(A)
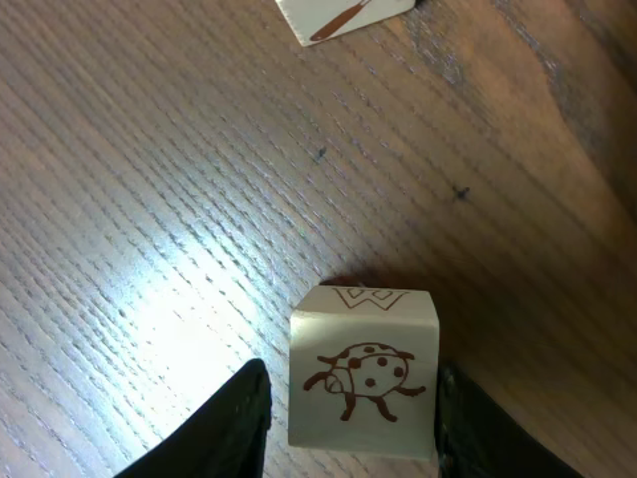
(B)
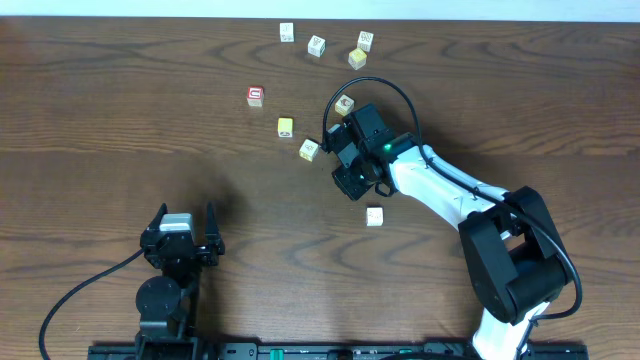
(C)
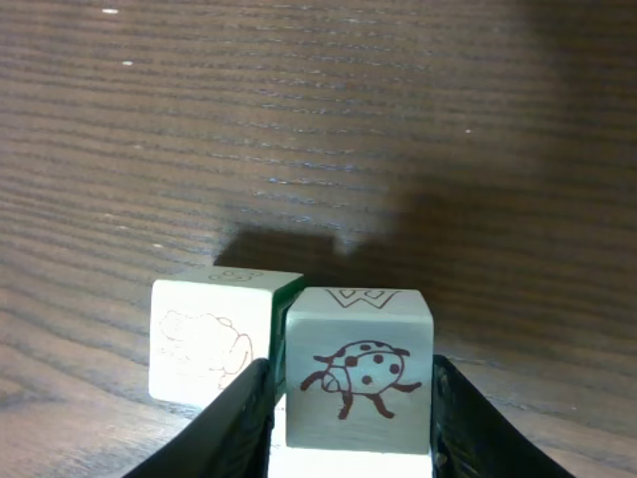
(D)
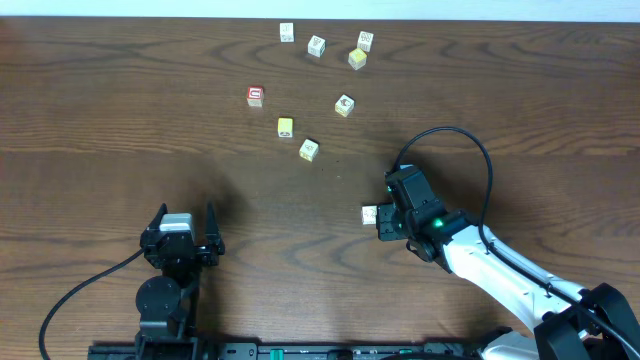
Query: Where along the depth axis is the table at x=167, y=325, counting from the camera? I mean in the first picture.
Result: roughly 128 mm
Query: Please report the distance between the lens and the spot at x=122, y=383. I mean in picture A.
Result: roughly 133 mm
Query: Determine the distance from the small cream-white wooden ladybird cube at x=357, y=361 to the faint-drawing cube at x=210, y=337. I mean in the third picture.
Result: roughly 35 mm
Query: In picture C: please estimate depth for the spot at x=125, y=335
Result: roughly 143 mm
